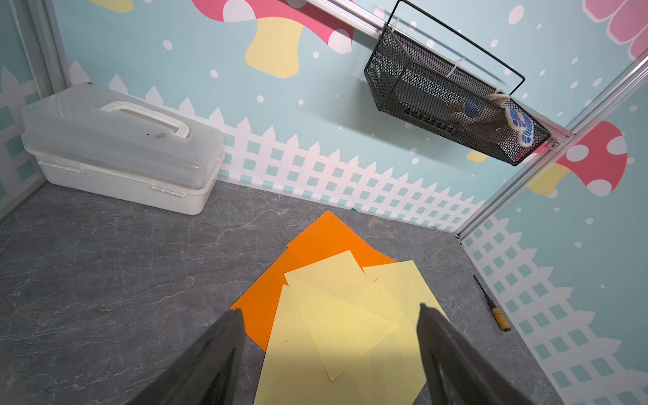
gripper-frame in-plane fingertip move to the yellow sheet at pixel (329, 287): Right: 1cm and down: 30cm.
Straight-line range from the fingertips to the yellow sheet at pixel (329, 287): 42cm.
